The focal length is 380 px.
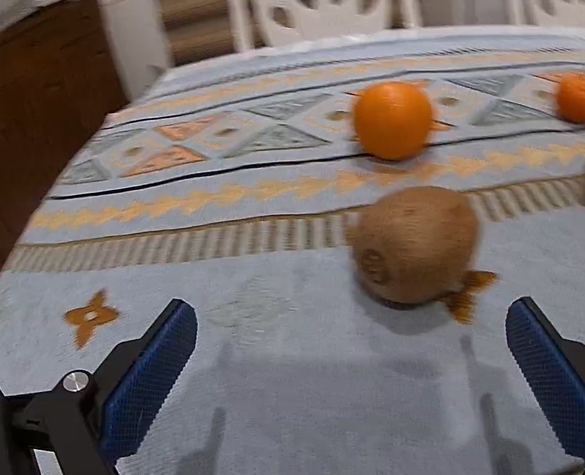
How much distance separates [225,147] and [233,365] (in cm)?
20.0

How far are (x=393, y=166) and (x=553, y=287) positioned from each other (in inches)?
5.42

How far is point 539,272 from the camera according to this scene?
163 mm

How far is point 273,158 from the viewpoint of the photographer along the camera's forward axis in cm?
28.7

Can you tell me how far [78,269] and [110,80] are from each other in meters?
1.669

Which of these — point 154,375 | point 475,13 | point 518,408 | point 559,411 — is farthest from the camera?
point 475,13

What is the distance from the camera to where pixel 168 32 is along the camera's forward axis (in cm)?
166.5

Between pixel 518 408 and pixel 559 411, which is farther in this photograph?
pixel 518 408

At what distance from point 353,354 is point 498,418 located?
69mm

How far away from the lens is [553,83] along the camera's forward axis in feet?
0.971

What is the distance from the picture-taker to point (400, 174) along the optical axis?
244 millimetres

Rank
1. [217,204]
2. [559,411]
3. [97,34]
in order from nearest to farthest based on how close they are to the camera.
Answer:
1. [559,411]
2. [217,204]
3. [97,34]

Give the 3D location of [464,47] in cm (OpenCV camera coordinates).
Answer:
(21.9, -24.6, 41.1)

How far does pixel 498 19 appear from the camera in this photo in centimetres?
96.7

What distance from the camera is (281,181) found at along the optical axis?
0.263 m

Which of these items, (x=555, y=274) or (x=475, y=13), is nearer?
(x=555, y=274)

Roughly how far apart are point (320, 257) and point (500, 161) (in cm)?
14.6

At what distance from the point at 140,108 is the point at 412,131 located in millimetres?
346

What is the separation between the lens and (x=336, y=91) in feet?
1.152

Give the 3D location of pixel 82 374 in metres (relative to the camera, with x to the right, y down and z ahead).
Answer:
(-0.050, 0.033, 0.075)

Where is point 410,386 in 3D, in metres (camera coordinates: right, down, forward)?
(0.047, 0.063, 0.143)

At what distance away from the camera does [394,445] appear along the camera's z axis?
0.127 m

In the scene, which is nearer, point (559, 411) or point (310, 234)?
point (559, 411)
